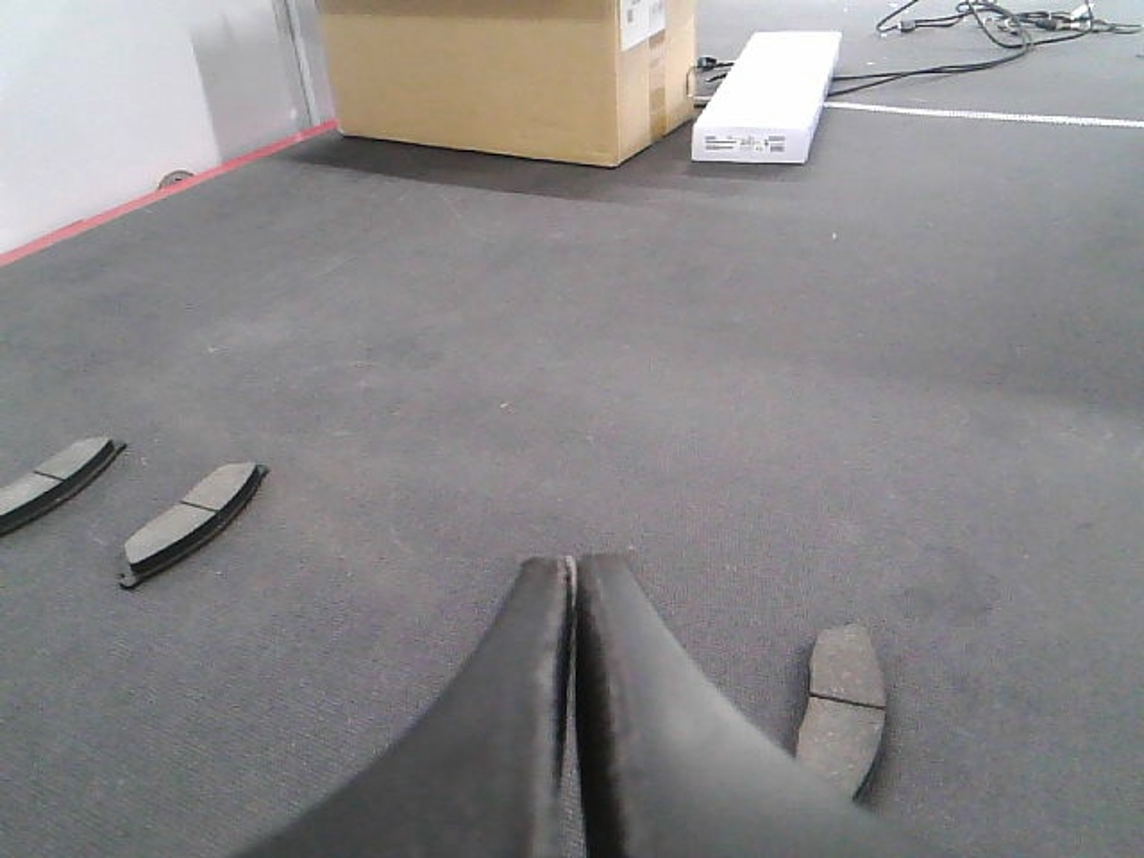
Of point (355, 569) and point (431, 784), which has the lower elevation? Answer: point (355, 569)
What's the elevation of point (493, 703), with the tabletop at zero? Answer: around 0.270 m
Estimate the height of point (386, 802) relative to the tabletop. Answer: around 0.278 m
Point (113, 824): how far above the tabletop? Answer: around 0.000 m
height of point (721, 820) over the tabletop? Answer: around 0.277 m
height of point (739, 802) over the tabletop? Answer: around 0.276 m
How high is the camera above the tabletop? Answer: around 0.341 m
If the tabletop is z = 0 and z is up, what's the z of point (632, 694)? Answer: around 0.268 m
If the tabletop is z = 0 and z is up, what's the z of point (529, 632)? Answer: around 0.264 m
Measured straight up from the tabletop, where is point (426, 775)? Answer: around 0.276 m
